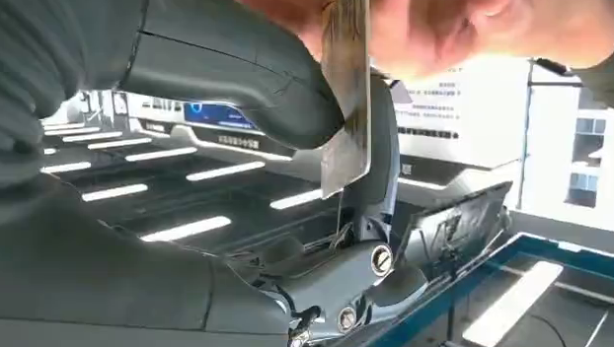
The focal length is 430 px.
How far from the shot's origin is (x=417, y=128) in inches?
238.42

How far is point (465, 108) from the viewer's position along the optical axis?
5.54 meters

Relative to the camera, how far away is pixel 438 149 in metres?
5.90

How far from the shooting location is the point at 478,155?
5.57m

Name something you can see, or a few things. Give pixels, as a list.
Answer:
- card [348,58]

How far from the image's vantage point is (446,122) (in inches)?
225.83

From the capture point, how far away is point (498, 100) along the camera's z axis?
17.595 ft
